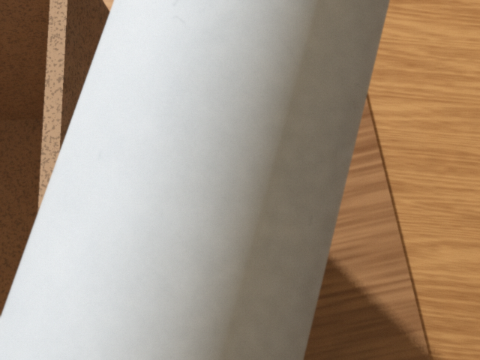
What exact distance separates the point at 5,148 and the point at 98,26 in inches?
7.87

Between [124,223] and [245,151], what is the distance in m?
0.031

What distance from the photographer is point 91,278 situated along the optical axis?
21.1 cm

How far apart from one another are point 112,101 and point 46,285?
46mm

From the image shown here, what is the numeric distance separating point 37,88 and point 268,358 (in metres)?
0.439

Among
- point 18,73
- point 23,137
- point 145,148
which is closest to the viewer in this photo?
point 145,148

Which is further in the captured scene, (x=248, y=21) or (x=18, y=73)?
(x=18, y=73)

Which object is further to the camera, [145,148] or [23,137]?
[23,137]

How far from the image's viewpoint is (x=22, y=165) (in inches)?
26.61

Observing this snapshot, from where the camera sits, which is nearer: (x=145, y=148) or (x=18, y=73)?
(x=145, y=148)

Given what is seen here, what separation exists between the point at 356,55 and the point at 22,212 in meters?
0.456

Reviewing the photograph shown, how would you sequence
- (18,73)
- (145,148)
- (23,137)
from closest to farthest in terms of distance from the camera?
(145,148) → (18,73) → (23,137)

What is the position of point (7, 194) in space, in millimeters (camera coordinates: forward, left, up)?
(672, 157, -10)

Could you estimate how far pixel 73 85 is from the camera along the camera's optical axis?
464mm

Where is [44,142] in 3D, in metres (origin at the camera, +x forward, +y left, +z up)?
(0.442, 0.087, 0.016)

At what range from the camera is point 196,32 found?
0.232 meters

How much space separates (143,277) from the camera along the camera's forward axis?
210 millimetres

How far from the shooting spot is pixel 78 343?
20.6 cm

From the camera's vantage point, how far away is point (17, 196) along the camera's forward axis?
26.40 inches

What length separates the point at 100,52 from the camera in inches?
9.94

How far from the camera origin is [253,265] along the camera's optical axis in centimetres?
21.7

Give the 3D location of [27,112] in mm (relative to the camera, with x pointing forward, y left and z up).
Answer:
(669, 143, 46)

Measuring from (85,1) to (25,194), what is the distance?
0.218 metres
